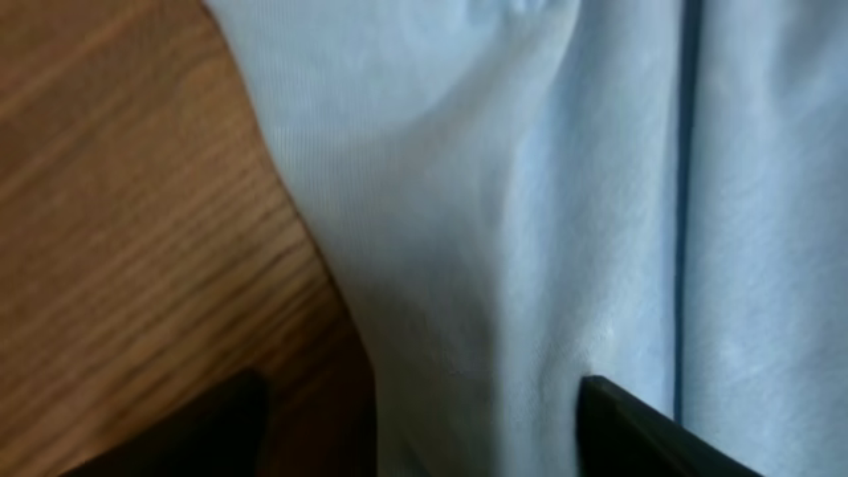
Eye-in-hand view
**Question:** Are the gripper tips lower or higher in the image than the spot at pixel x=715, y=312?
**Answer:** Lower.

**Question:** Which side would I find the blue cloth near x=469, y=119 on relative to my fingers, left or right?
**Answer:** Right.

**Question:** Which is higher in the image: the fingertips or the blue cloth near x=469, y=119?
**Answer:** The blue cloth near x=469, y=119.

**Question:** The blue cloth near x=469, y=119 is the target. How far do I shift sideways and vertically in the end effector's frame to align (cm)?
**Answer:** Right by 1.2 cm; up by 5.1 cm.

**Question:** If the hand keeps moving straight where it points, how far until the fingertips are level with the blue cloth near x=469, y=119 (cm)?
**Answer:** 4.2 cm.

